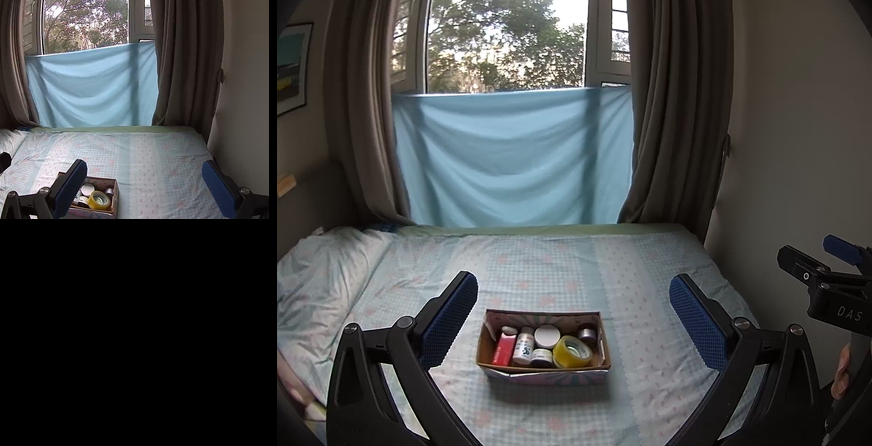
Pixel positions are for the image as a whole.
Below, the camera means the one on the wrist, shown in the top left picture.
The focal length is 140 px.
Q1. As seen in the photo, which lies farther from the camera: the surface at (89,114) or the surface at (58,155)?
A1. surface at (89,114)

Q2. the depth at the box at (115,195)? (in centimeters) Digits only.
A2. 49.4

Q3. Give me the range from the camera to the tape roll at (99,199). (in centimeters) Digits only.
A3. 49.9

Q4. Which sits closer to the camera, the surface at (69,101) or the surface at (137,11), in this frame?
A4. surface at (137,11)

Q5. the surface at (68,84) or the surface at (88,207) nearer to camera
A5. surface at (88,207)

